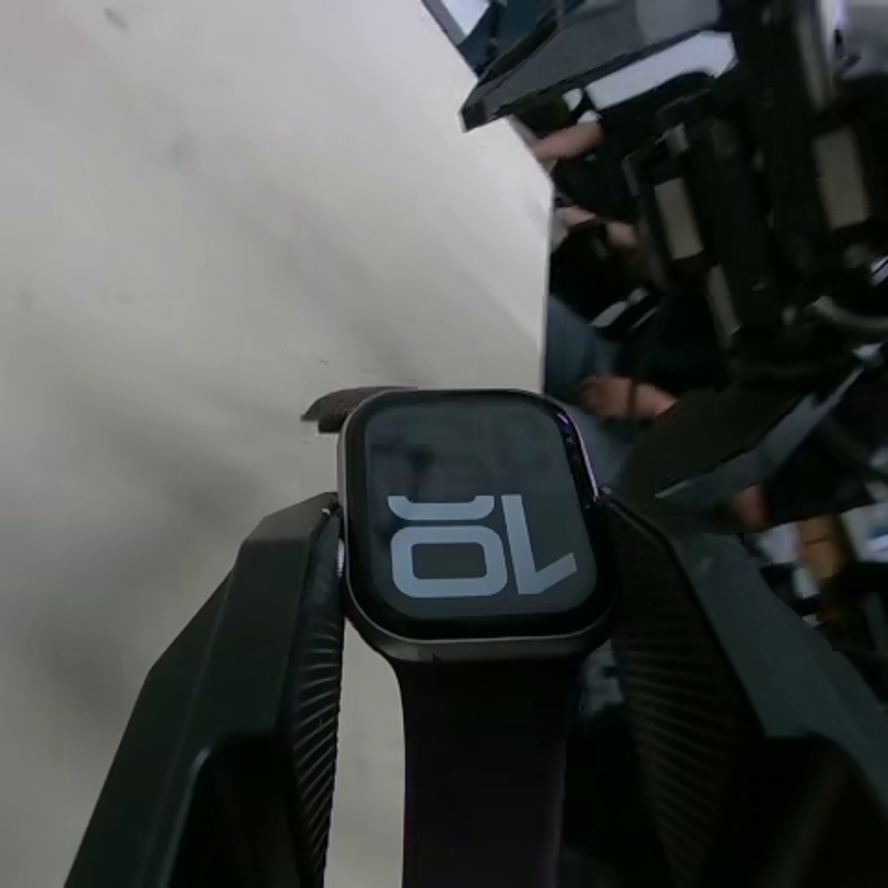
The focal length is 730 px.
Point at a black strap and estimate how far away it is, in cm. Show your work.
Pixel: (485, 722)
Opposite edges: (406, 775), (563, 775)
Size in pixels = 563 - 406 = 157 px
Real size ~ 1.9 cm
Depth = focal length * real size / size in pixels = 730 * 1.9 / 157 = 8.8 cm
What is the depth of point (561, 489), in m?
0.099
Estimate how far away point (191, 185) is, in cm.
25.8
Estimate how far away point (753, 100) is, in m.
0.145
